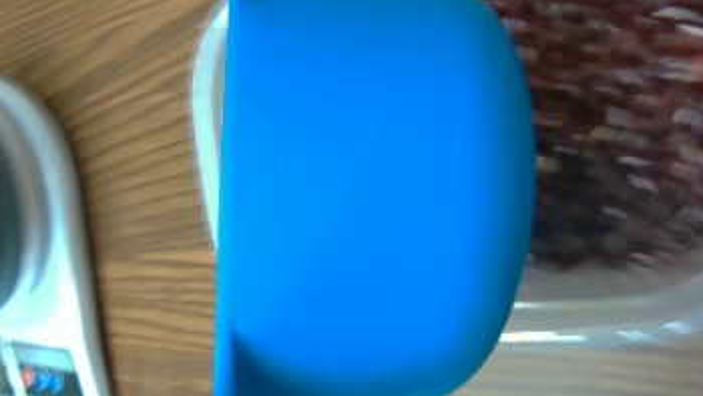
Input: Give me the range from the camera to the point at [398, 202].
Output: Close to 0.097 m.
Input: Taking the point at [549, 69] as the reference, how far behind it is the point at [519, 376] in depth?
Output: The point at [519, 376] is farther by 0.048 m.
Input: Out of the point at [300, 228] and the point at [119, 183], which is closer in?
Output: The nearer one is the point at [300, 228].
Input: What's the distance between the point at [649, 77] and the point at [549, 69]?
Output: Looks like 0.026 m.
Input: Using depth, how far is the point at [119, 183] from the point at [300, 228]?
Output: Around 0.276 m.
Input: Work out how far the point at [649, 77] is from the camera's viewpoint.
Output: Looks like 0.187 m.
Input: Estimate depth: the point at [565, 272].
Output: Depth: 0.202 m.
